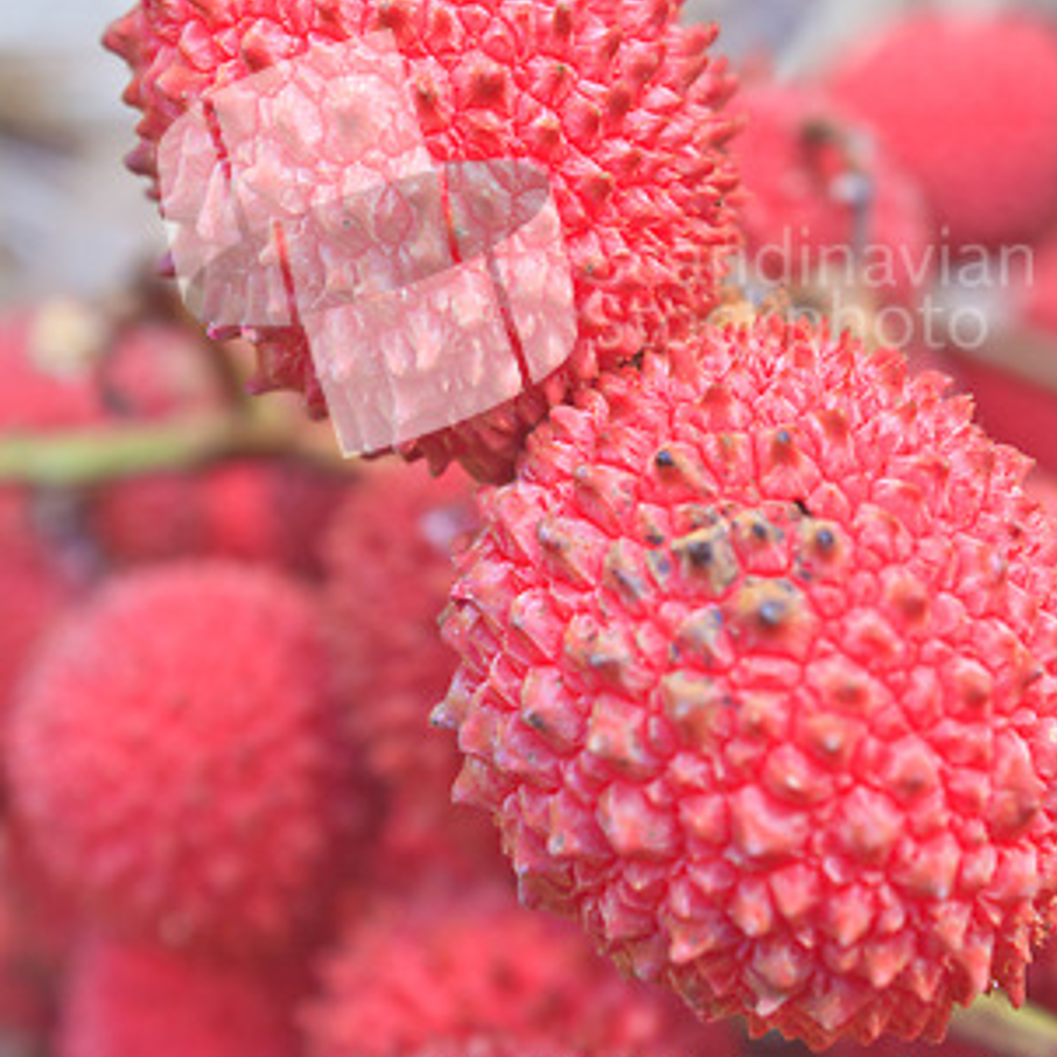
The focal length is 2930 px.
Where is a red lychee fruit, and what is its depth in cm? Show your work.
Pixel: (789, 684)
Edge pixels: (614, 376), (964, 999)
Size in pixels = √((964 − 614)² + (999 − 376)²) = 715 px
True size ≈ 3.4 cm
Distance from the camera = focal length × true size / size in pixels = 2930 × 3.4 / 715 = 13.9 cm
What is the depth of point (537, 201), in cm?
14.8
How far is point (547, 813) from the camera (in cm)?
14.1
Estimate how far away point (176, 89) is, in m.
0.146
